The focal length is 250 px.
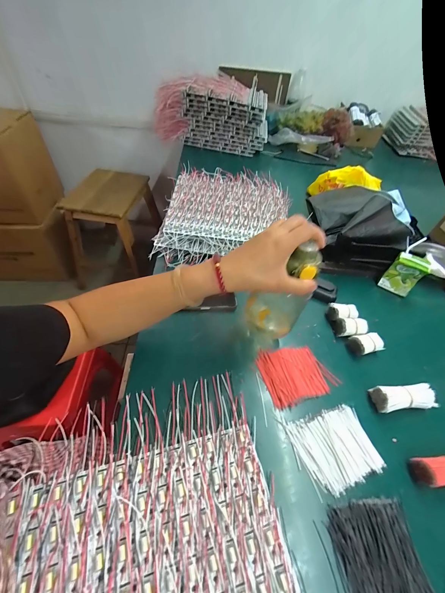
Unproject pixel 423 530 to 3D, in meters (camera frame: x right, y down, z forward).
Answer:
(0.249, 0.289, 0.310)

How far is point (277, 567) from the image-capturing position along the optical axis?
0.904ft

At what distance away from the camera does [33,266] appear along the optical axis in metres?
1.24

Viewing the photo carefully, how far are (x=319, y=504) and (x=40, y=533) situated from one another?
321 mm

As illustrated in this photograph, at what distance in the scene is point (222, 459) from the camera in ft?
1.09

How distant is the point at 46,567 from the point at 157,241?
0.50 m

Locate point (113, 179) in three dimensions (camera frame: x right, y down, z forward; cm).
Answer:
(-48.6, -52.4, 112.1)

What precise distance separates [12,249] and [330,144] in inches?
57.93

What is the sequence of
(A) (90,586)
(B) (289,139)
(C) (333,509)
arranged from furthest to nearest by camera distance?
1. (B) (289,139)
2. (C) (333,509)
3. (A) (90,586)

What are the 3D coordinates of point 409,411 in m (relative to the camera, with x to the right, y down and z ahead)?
(0.303, 0.185, 0.406)

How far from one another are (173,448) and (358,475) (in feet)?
0.82

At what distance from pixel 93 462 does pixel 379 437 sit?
1.325ft

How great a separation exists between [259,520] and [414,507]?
20.6 cm

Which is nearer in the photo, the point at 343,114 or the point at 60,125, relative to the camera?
the point at 343,114

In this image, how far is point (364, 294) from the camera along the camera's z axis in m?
0.58

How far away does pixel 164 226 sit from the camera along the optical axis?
55.8cm

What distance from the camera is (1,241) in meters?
1.13

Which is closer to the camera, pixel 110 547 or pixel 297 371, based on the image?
pixel 110 547

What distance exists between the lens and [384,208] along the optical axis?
0.56 meters

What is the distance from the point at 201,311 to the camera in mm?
484

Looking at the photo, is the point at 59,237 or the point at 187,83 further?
the point at 59,237

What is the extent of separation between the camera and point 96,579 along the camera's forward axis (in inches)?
9.97

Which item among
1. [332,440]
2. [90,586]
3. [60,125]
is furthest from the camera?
[60,125]
